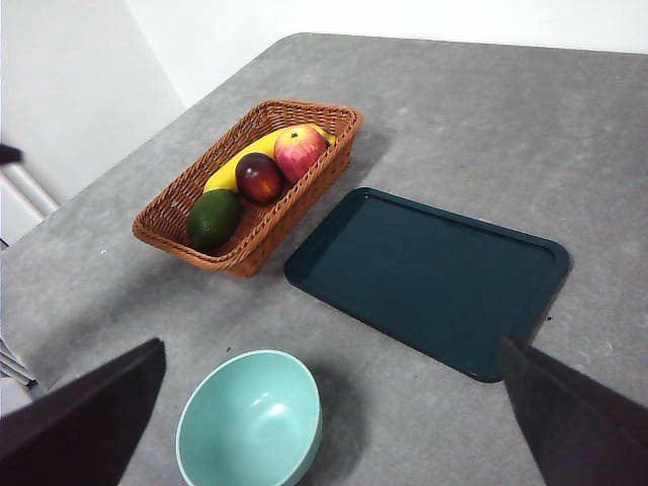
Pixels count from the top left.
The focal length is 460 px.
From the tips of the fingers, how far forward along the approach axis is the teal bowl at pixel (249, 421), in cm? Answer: 21.7 centimeters.
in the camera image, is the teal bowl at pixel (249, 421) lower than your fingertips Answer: Yes.
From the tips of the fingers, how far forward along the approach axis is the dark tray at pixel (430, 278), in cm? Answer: 31.2 centimeters.
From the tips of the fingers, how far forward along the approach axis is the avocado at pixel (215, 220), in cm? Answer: 41.0 centimeters.
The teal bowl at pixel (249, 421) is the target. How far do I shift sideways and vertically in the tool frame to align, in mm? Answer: Left by 74 millimeters / down by 224 millimeters.
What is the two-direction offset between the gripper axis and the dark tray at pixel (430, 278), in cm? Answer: Right by 10.0 centimeters / down by 13.0 centimeters.
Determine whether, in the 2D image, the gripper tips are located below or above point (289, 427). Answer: Above.
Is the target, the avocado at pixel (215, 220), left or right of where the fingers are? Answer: Left.
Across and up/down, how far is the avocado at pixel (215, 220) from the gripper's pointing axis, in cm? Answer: Left by 13.9 centimeters / down by 10.0 centimeters.
